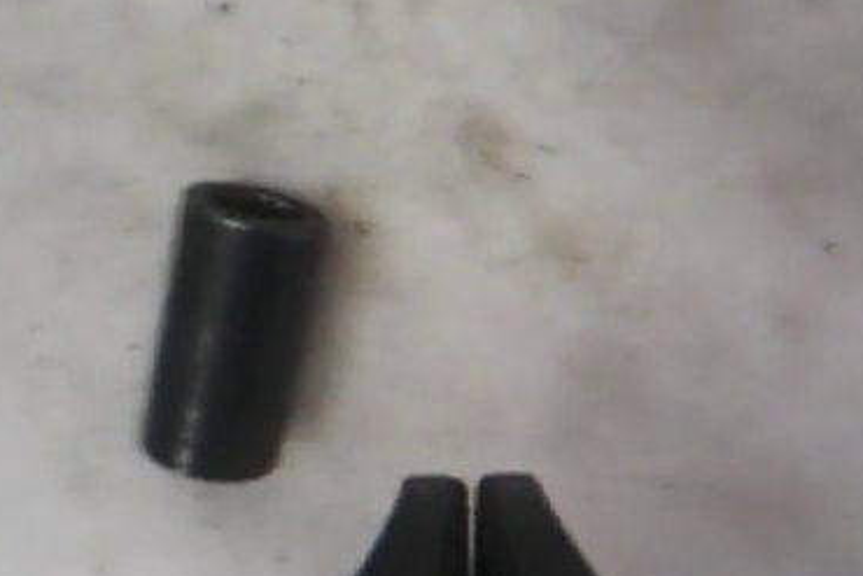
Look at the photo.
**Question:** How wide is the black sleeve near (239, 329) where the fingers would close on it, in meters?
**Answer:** I'd put it at 0.018 m.

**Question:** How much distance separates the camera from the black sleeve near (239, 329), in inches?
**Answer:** Around 5.4 in.

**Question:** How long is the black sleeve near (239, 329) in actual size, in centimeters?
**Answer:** 3.7 cm or so.

